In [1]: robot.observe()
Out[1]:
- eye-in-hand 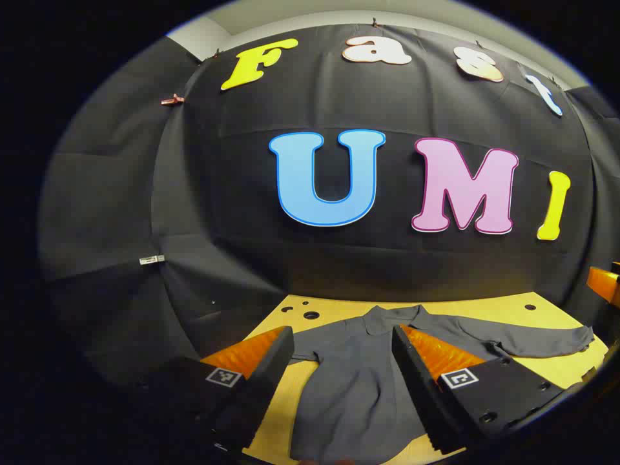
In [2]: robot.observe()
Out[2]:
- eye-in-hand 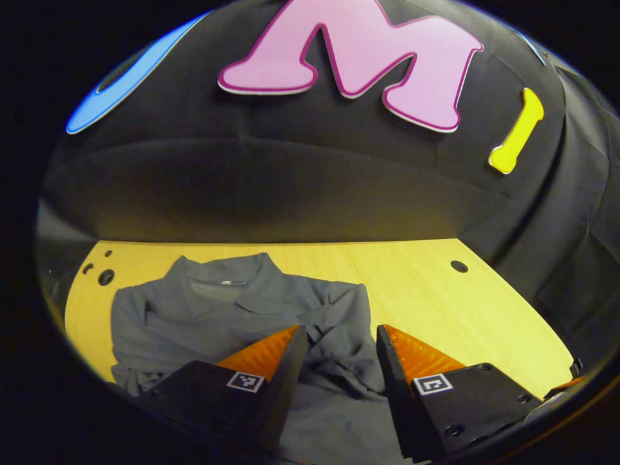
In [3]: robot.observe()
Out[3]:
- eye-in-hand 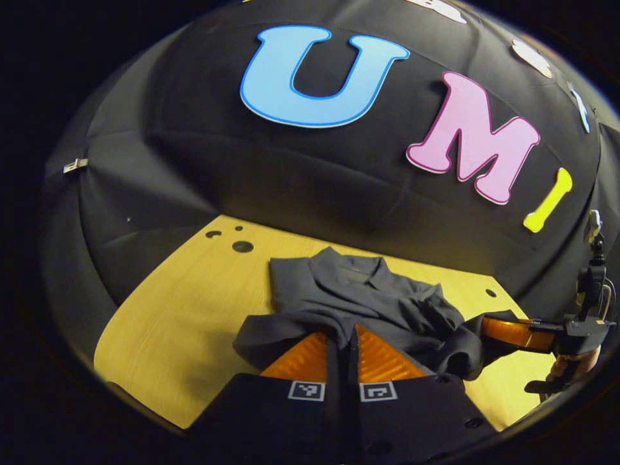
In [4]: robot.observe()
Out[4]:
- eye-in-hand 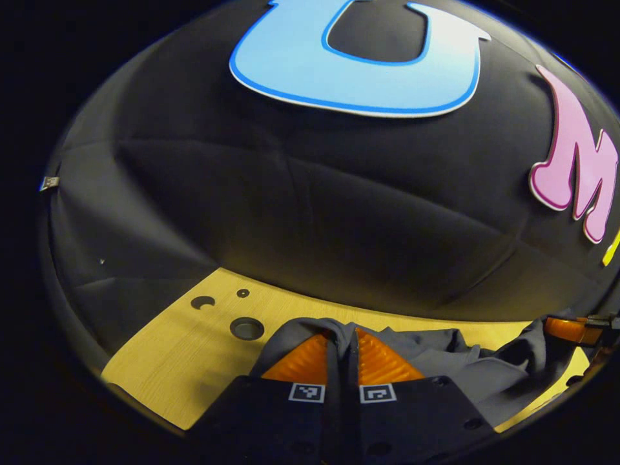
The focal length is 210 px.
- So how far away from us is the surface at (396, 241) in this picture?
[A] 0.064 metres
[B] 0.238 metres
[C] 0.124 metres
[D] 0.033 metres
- [B]
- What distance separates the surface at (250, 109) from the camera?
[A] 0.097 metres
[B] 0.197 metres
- [B]
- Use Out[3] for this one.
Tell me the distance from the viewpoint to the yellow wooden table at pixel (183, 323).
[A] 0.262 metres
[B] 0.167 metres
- [A]
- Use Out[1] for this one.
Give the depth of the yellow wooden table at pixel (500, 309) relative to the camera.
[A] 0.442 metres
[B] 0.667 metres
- [A]
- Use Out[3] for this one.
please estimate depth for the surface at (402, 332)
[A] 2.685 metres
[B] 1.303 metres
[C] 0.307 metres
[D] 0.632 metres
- [C]
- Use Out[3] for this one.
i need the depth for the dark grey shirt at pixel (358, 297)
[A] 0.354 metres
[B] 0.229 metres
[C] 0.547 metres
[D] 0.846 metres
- [A]
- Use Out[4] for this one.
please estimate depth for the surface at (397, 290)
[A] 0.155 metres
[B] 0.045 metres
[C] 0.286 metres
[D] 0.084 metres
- [C]
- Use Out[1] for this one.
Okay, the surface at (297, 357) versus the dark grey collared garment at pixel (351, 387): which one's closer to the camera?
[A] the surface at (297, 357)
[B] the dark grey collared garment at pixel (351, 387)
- [B]
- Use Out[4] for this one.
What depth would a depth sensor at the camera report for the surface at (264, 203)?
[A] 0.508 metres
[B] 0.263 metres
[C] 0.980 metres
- [B]
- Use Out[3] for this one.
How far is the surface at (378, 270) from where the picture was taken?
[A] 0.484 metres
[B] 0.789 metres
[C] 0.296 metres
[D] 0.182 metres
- [A]
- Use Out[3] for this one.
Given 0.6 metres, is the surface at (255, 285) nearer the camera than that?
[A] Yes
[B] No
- [A]
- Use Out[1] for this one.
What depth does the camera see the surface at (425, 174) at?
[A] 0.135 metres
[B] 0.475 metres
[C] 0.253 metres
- [B]
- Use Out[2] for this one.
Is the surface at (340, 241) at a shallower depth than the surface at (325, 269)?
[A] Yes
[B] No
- [B]
